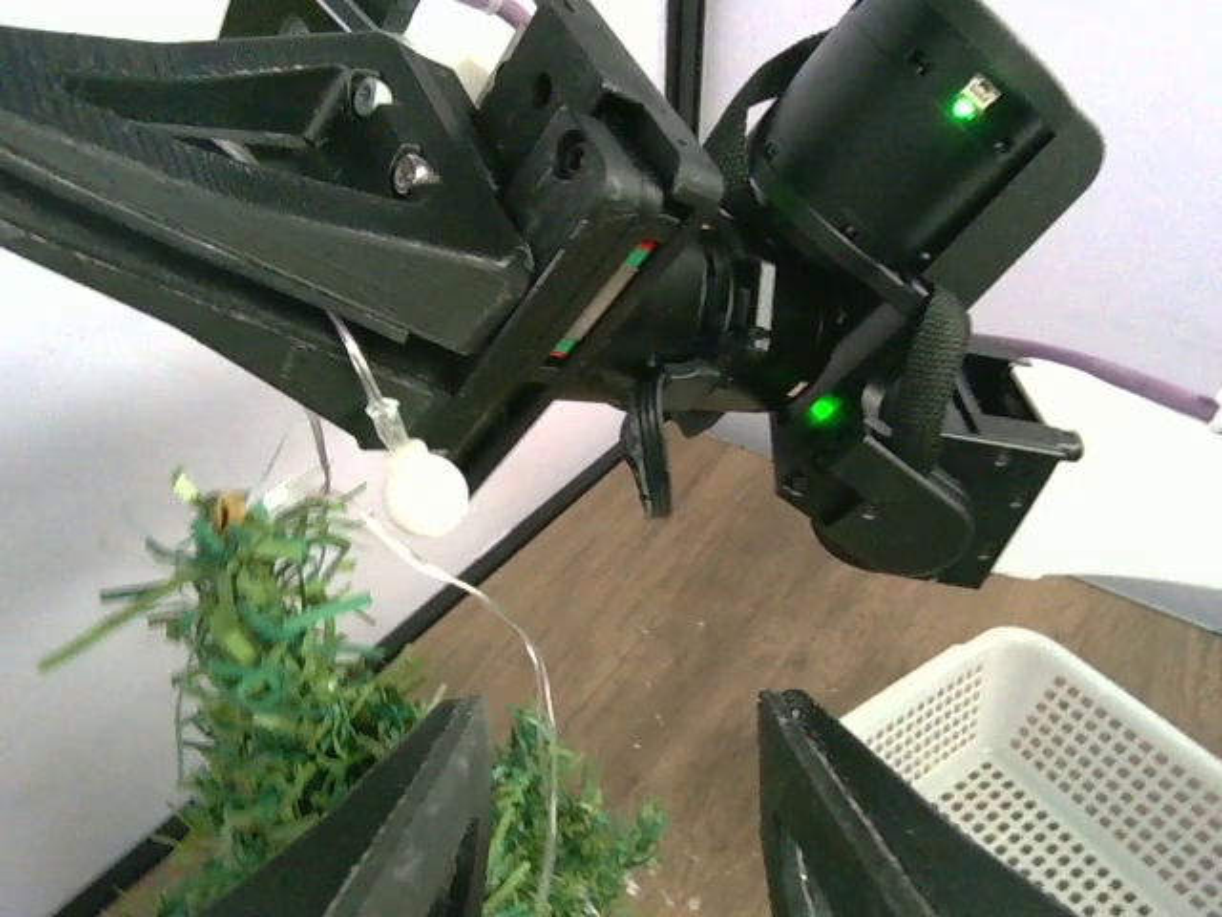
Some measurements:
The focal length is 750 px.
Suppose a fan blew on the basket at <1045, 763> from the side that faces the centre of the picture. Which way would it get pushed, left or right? right
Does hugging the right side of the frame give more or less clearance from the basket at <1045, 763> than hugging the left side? less
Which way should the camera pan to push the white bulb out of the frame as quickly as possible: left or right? right
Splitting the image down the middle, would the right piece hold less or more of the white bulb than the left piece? less
